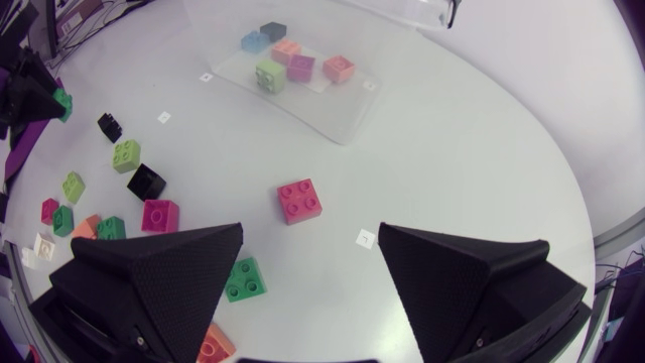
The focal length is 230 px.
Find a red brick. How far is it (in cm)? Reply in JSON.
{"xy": [300, 200], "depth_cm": 19.7}
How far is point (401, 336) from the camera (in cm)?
16.2
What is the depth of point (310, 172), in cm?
23.1
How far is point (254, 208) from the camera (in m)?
0.209
